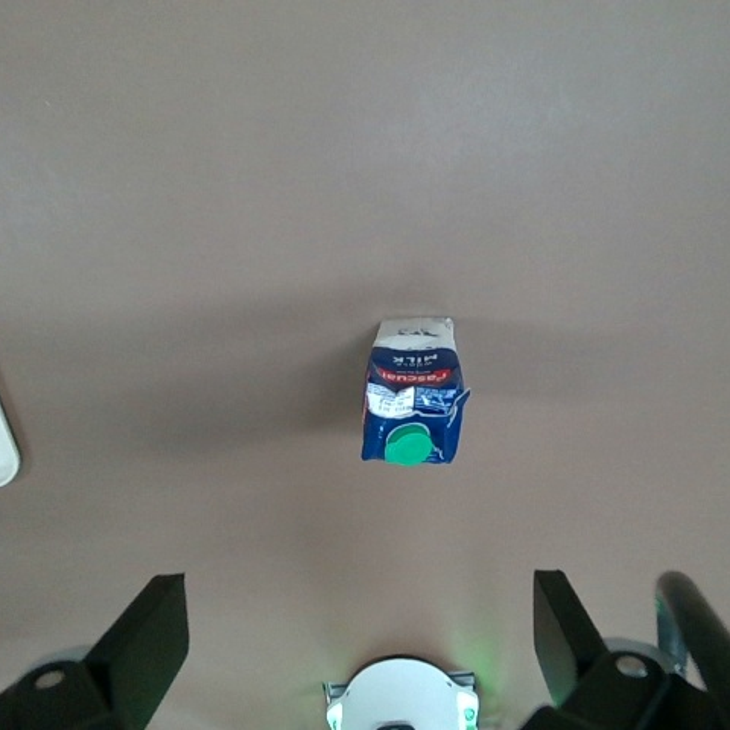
Prompt: If I want the jaws centered on the milk located at (414, 408) vertically in the wrist view, how far up or down do I go? A rough figure will do.
Response: 2 millimetres up

Prompt: How far left or right should I steer the arm to line up with the milk located at (414, 408)?
A) 24 millimetres to the right
B) 24 millimetres to the left
Response: A)

Prompt: Along the gripper's pointing direction, how far is the fingertip plane from the milk located at (414, 408)?
A) 367 millimetres
B) 250 millimetres
Response: B)

